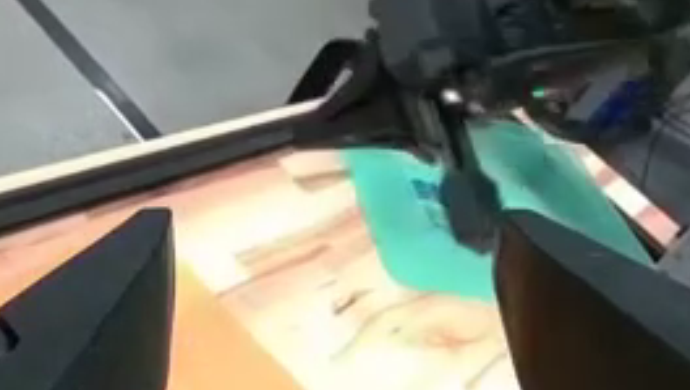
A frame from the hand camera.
[INFO] range to point x=184, y=66: 229.6 cm
[INFO] farther-by point x=301, y=179 vs point x=84, y=239: 17.0 cm
[INFO] point x=529, y=247 distance from lens: 10.0 cm
[INFO] front-most of point x=58, y=71, point x=137, y=283: Point x=137, y=283
[INFO] d(point x=341, y=289, point x=184, y=66): 175.8 cm
[INFO] point x=341, y=289 distance to camera: 64.8 cm
